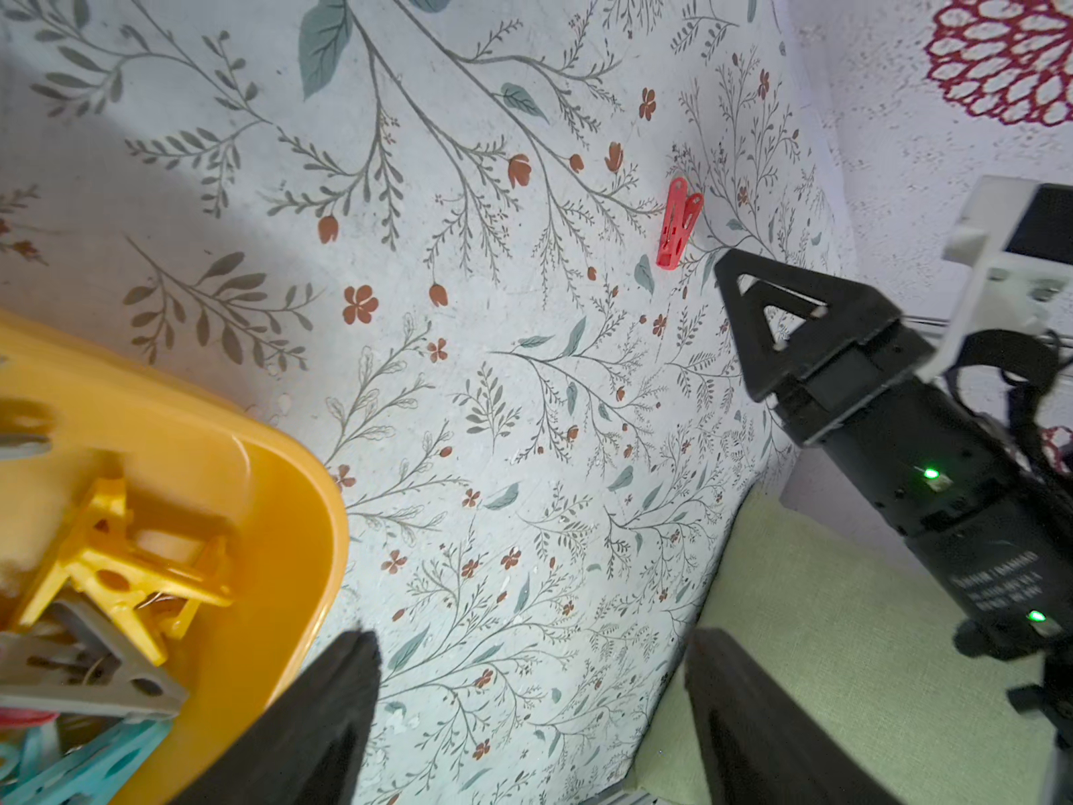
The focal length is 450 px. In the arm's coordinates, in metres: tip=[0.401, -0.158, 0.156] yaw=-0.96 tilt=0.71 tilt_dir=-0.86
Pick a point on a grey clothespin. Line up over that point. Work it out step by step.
Grey clothespin: pixel (94, 677)
Going straight down, the gripper lands at: (319, 409)
Offset right in the image ≈ -0.096 m
Offset up in the image ≈ -0.065 m
Image right, in the arm's axes = (cos(yaw), sin(yaw)) = (cos(-0.96), sin(-0.96)) = (0.574, -0.819)
Image up, in the arm's axes = (-sin(yaw), cos(yaw)) = (0.819, 0.574)
Move = offset right * image right + offset up * image up = -0.096 * (0.574, -0.819) + (-0.065) * (0.819, 0.574) = (-0.108, 0.041) m
Target = tip + move = (0.401, -0.158) + (-0.108, 0.041) = (0.293, -0.117) m
Distance to move = sqrt((-0.108)^2 + 0.041^2) = 0.116 m
Lined up before moving (within 0.02 m)? 0.116 >= 0.02, so no
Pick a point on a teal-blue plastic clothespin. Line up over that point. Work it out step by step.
Teal-blue plastic clothespin: pixel (90, 775)
Going straight down, the gripper lands at: (319, 409)
Offset right in the image ≈ -0.106 m
Offset up in the image ≈ -0.097 m
Image right, in the arm's axes = (cos(yaw), sin(yaw)) = (cos(-0.96), sin(-0.96)) = (0.574, -0.819)
Image up, in the arm's axes = (-sin(yaw), cos(yaw)) = (0.819, 0.574)
Move = offset right * image right + offset up * image up = -0.106 * (0.574, -0.819) + (-0.097) * (0.819, 0.574) = (-0.140, 0.031) m
Target = tip + move = (0.401, -0.158) + (-0.140, 0.031) = (0.261, -0.127) m
Distance to move = sqrt((-0.140)^2 + 0.031^2) = 0.143 m
Lined up before moving (within 0.02 m)? 0.143 >= 0.02, so no
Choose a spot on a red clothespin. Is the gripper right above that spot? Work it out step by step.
Red clothespin: pixel (685, 205)
Going straight down, the gripper lands at: (319, 409)
Offset right in the image ≈ 0.267 m
Offset up in the image ≈ 0.076 m
Image right, in the arm's axes = (cos(yaw), sin(yaw)) = (cos(-0.96), sin(-0.96)) = (0.574, -0.819)
Image up, in the arm's axes = (-sin(yaw), cos(yaw)) = (0.819, 0.574)
Move = offset right * image right + offset up * image up = 0.267 * (0.574, -0.819) + 0.076 * (0.819, 0.574) = (0.216, -0.175) m
Target = tip + move = (0.401, -0.158) + (0.216, -0.175) = (0.617, -0.333) m
Distance to move = sqrt(0.216^2 + (-0.175)^2) = 0.278 m
Lined up (within 0.02 m)? 0.278 >= 0.02, so no
